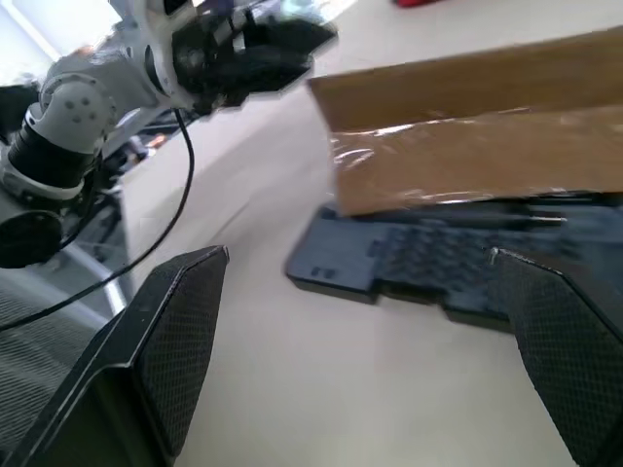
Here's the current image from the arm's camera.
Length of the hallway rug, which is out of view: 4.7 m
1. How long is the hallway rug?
The hallway rug is 4.7 m long.
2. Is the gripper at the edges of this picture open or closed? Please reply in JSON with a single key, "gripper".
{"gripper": "open"}
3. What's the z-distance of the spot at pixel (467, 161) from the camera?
9.6 in
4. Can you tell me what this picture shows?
Two black gripper fingers frame a pale tabletop holding a dark plastic case and an open brown cardboard piece, with a white and black robot arm at the upper left.
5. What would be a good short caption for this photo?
Robot's view over a cluttered tabletop
